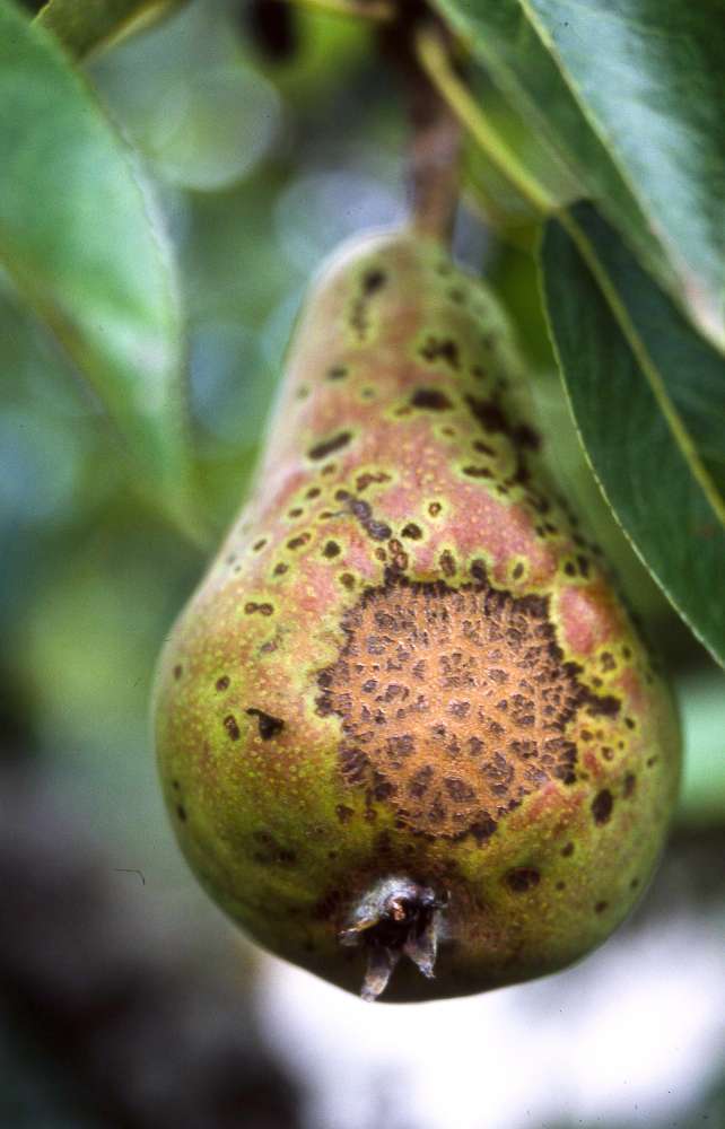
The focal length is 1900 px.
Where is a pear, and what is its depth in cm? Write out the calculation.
Pixel: (415, 666)
Endpoints: (381, 237), (437, 994)
Apparent span = √((437 − 381)² + (994 − 237)²) = 759 px
Physical span ≈ 8.4 cm
Distance from the camera = focal length × physical span ÷ apparent span = 1900 × 8.4 ÷ 759 = 21.0 cm
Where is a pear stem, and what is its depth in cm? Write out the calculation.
Pixel: (426, 131)
Endpoints: (405, 9), (446, 244)
Apparent span = √((446 − 405)² + (244 − 9)²) = 239 px
Physical span ≈ 3.3 cm
Distance from the camera = focal length × physical span ÷ apparent span = 1900 × 3.3 ÷ 239 = 26.2 cm
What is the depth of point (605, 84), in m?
0.193
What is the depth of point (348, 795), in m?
0.202
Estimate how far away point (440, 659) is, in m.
0.206
